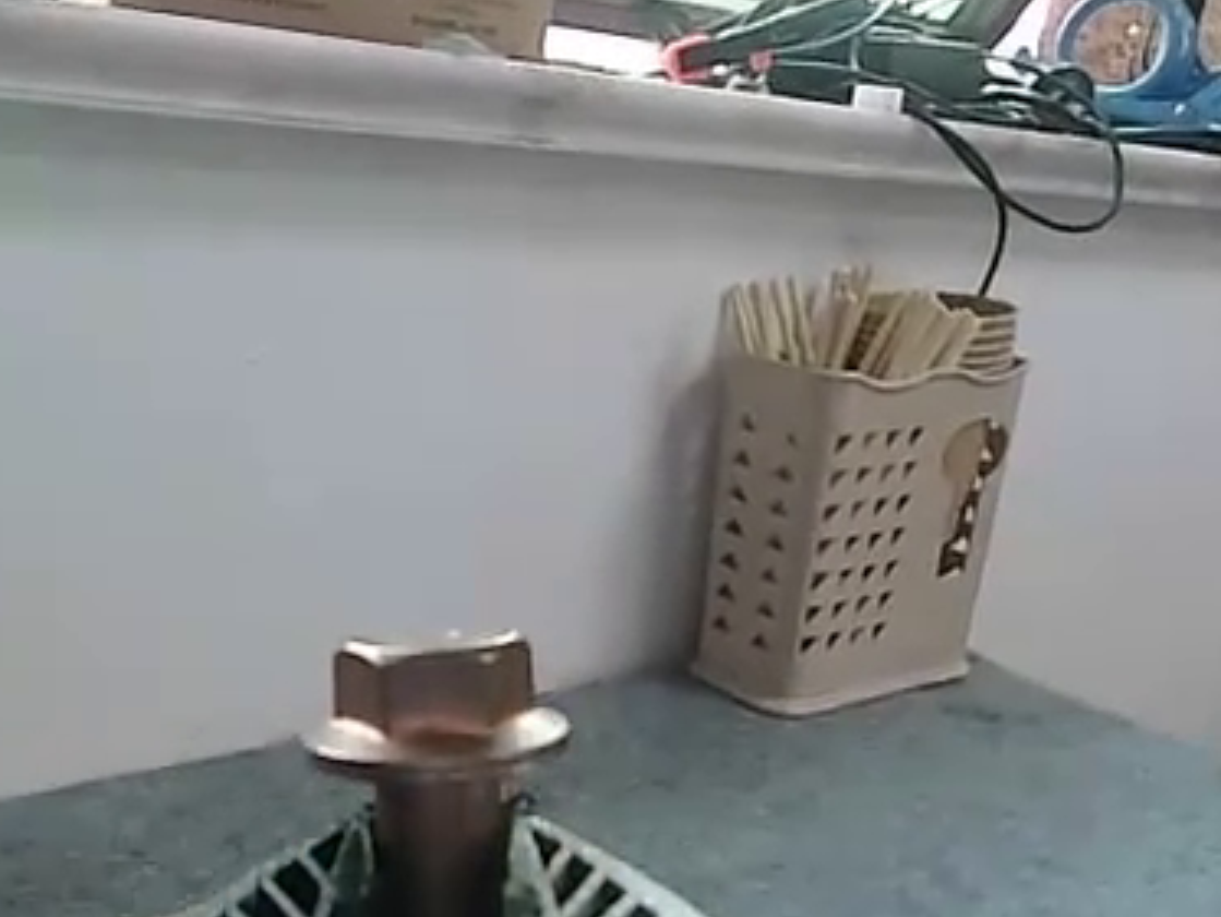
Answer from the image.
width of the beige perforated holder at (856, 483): 12.8 cm
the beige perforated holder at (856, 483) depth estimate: 59.9 cm
